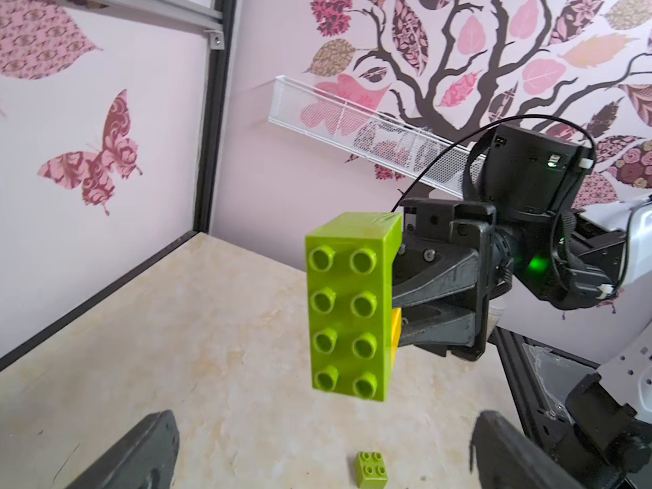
Q: camera to the surface at (399, 427) distance pls
Answer in inches.
A: 20.2 in
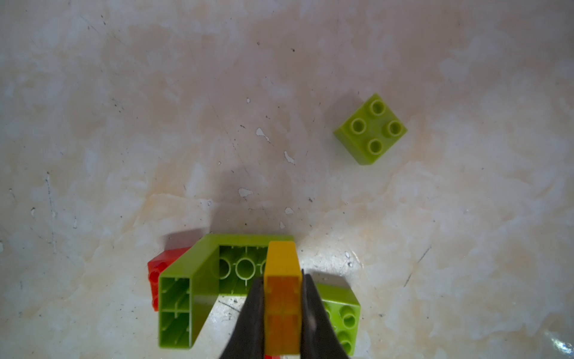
Q: camera to the surface at (151, 69) distance pls
Answer in inches.
A: 6.0 in
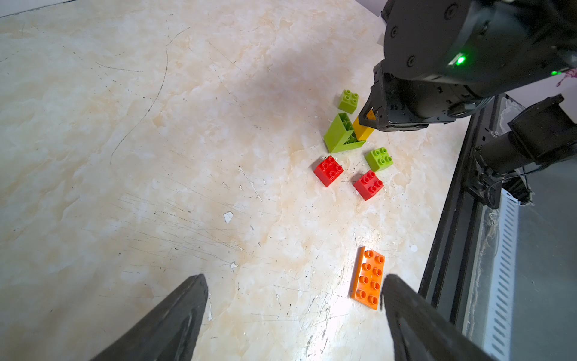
Q: camera to the surface at (450, 106) distance pls
Answer in inches.
A: 7.4 in
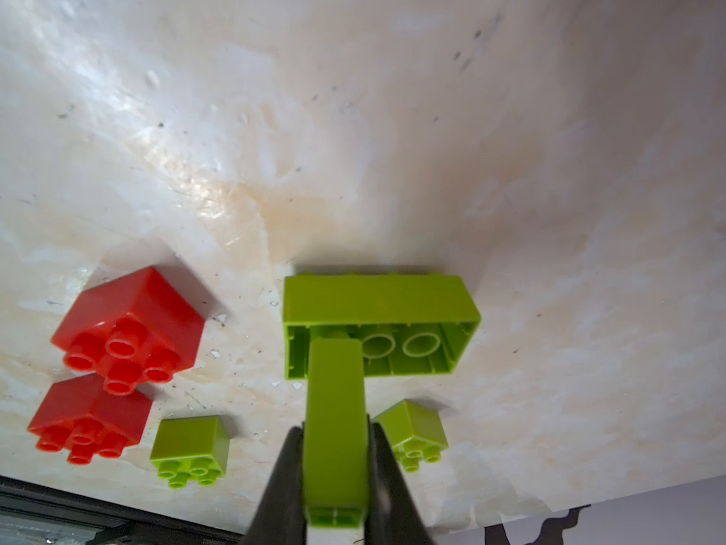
Q: camera to the surface at (689, 335) distance pls
Answer in inches.
A: 7.3 in
